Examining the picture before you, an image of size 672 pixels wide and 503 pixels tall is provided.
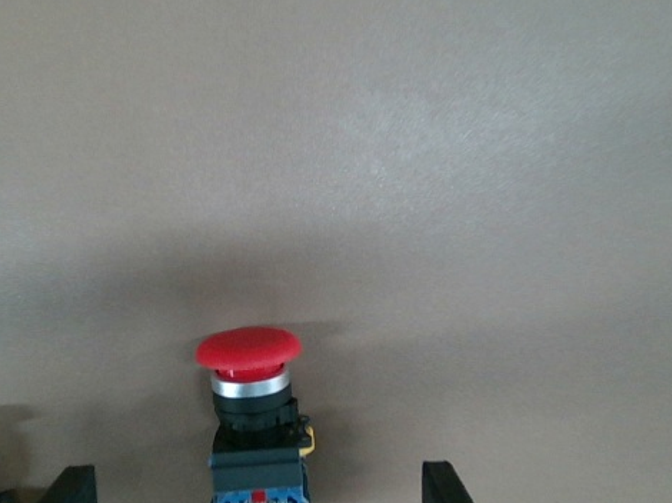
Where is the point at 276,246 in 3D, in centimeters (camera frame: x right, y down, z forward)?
(-2.4, -0.2, 21.7)

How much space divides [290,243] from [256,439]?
0.07 meters

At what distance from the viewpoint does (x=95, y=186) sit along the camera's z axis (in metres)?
0.21

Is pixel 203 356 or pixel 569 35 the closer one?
pixel 203 356

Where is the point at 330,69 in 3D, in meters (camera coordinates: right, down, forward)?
(-0.002, -0.069, 0.213)

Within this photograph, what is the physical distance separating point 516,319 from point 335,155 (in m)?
0.10

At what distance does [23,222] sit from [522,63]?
0.20m

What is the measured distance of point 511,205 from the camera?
0.22 meters

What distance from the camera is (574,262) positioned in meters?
0.22

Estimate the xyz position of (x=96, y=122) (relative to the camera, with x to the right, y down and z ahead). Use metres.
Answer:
(-0.093, -0.050, 0.210)

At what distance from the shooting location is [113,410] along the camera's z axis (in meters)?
0.22

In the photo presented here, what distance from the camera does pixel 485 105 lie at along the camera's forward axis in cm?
21.6

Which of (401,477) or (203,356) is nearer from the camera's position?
(203,356)

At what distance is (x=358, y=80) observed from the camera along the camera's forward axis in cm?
21.3

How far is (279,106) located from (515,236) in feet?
0.34

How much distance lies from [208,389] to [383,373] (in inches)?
2.82

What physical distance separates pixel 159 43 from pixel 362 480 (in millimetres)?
192

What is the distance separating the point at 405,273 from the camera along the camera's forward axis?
220 millimetres

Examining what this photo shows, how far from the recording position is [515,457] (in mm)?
228

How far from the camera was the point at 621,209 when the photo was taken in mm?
222

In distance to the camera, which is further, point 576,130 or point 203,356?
point 576,130
